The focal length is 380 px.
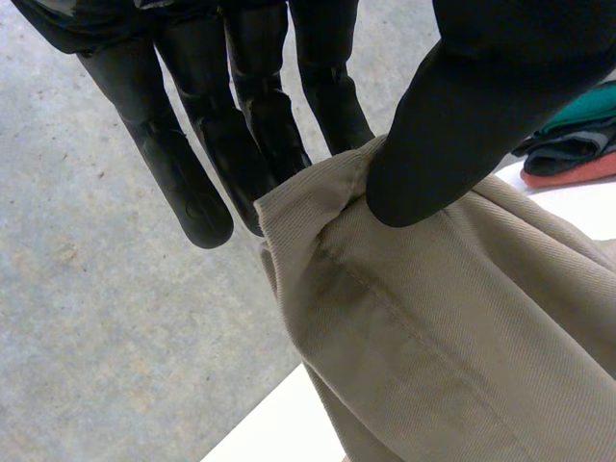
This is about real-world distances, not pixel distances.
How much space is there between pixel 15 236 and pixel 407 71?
2.809 ft

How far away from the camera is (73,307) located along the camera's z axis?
59.7 cm

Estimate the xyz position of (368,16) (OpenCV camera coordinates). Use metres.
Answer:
(0.137, -0.506, 0.872)

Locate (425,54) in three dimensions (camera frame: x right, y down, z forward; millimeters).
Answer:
(289, -445, 928)

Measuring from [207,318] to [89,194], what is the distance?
287 mm

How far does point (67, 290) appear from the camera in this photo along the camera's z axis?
1.955 feet

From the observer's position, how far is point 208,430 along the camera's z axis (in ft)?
2.153

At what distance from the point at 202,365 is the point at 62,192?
37.0cm

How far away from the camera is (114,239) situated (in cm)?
62.8

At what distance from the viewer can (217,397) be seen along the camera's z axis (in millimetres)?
667

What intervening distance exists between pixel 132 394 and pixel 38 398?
0.425ft

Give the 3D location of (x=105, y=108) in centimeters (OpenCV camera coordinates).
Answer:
(-34.7, -21.5, 64.0)

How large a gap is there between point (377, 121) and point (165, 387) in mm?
687

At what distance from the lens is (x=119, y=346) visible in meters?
0.617

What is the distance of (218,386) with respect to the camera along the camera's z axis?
0.670 metres

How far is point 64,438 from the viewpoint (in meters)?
0.577

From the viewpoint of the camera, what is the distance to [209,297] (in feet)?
2.227

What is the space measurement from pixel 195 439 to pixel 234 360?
144 millimetres
